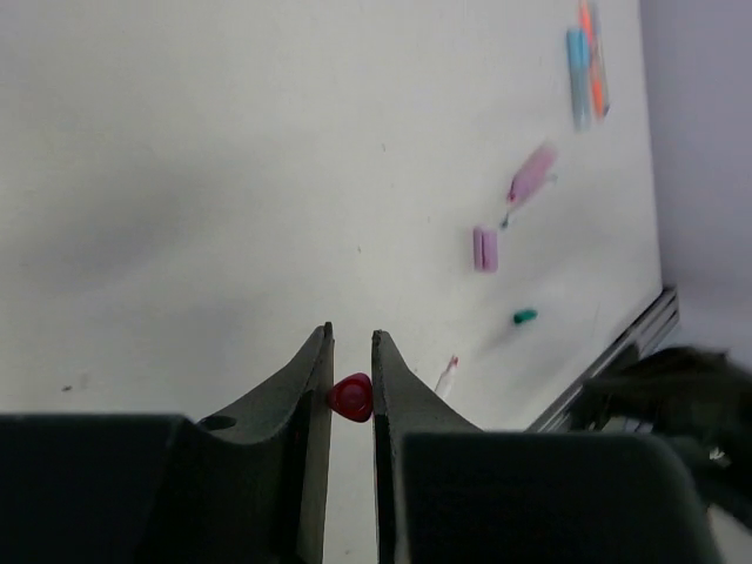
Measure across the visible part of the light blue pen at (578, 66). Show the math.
Real size ≈ 11.7 cm
Edges: (578, 28), (580, 129)
Size in pixels = √((580 - 578)² + (129 - 28)²) = 101 px
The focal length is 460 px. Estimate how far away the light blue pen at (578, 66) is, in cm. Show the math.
Distance from the camera = focal length × real size / size in pixels = 460 × 11.7 / 101 = 53.3 cm
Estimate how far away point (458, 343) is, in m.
0.453
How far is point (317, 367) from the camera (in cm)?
10.8
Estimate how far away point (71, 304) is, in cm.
24.8
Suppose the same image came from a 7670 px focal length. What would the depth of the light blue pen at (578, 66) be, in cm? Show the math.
Distance from the camera = focal length × real size / size in pixels = 7670 × 11.7 / 101 = 888.5 cm
